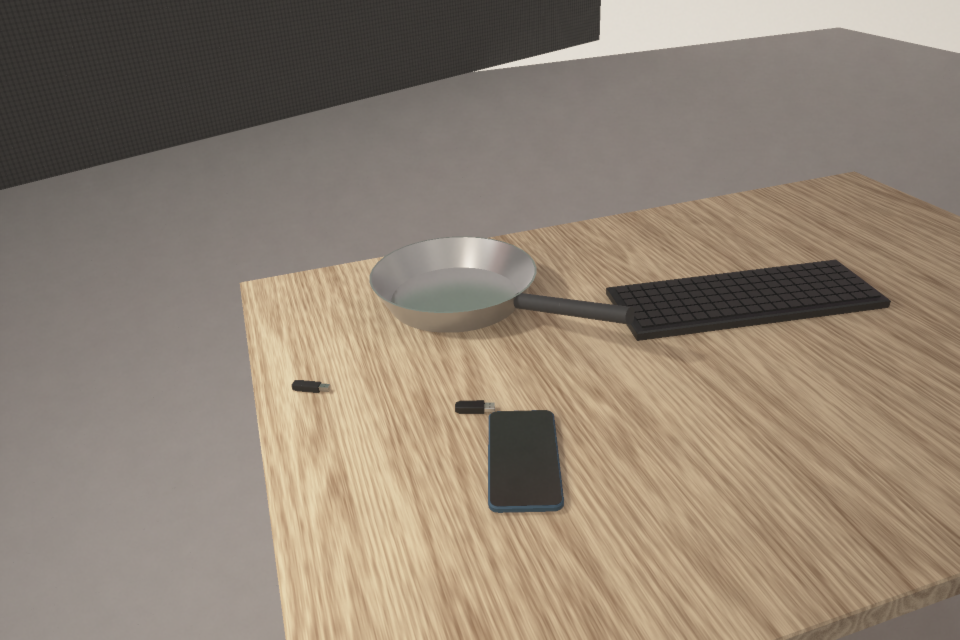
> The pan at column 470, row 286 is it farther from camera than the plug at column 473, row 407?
Yes
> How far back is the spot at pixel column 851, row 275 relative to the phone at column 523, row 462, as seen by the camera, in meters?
Roughly 0.297m
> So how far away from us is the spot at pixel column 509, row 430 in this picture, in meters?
Roughly 0.829m
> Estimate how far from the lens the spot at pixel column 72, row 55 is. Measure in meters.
Roughly 3.520m
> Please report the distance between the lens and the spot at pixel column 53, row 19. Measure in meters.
Roughly 3.419m
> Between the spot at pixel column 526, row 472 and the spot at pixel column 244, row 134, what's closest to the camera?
The spot at pixel column 526, row 472
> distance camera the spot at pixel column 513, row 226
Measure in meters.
Roughly 2.891m
